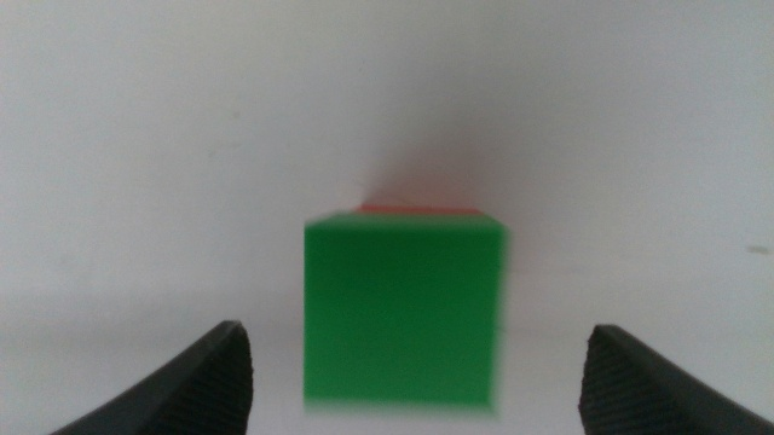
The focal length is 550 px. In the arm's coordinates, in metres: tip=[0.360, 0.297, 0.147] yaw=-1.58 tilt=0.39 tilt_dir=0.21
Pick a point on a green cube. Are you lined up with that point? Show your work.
Green cube: pixel (402, 309)
Spot straight below the gripper: (414, 356)
Gap right in the image: about -0.002 m
Gap up in the image: about 0.011 m
Image right, in the arm's axes = (cos(yaw), sin(yaw)) = (cos(-1.58), sin(-1.58)) = (-0.009, -1.000)
Image up, in the arm's axes = (-sin(yaw), cos(yaw)) = (1.000, -0.009)
Move = gap right * image right + gap up * image up = -0.002 * (-0.009, -1.000) + 0.011 * (1.000, -0.009) = (0.011, 0.002) m
Goal = tip + move = (0.360, 0.297) + (0.011, 0.002) = (0.371, 0.299) m
Length of the move = sqrt(0.011^2 + 0.002^2) = 0.011 m
Lined up (within 0.02 m)? 0.011 < 0.02, so yes
